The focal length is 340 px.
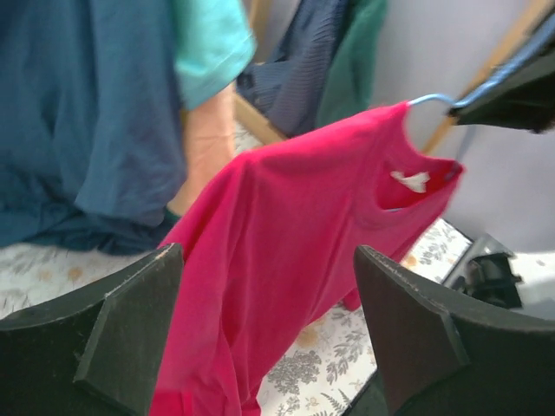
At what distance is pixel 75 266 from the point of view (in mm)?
490

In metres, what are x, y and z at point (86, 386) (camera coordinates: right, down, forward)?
(-0.040, 0.038, 0.073)

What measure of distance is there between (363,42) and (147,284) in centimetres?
49.8

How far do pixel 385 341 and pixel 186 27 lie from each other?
277mm

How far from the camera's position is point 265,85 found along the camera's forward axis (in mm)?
800

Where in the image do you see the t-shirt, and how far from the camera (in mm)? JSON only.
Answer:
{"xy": [287, 234], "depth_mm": 237}

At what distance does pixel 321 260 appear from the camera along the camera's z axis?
28.9cm

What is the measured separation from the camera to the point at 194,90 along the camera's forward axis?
30.4 cm

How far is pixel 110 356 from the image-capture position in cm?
8.4

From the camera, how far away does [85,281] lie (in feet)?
1.578

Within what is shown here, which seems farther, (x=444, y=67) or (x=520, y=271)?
(x=444, y=67)

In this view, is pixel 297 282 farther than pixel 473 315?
Yes

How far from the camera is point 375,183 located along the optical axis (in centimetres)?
26.1

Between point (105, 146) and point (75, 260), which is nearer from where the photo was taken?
point (105, 146)

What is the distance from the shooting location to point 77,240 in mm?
511

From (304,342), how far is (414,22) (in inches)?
26.63

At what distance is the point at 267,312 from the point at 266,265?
74mm

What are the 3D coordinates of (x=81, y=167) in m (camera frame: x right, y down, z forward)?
(-0.224, -0.052, 0.401)
